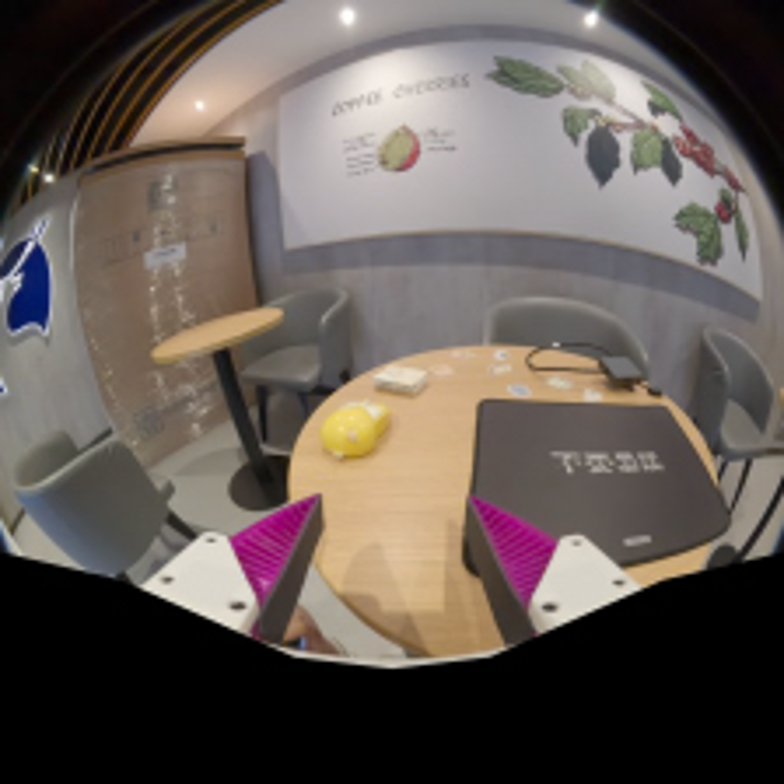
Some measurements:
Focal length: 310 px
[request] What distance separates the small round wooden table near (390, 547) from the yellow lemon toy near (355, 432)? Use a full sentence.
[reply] The 3D distance between the small round wooden table near (390, 547) and the yellow lemon toy near (355, 432) comes to 12.6 centimetres.
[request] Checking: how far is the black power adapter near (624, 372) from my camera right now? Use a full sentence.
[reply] The black power adapter near (624, 372) appears at a camera distance of 36.1 centimetres.
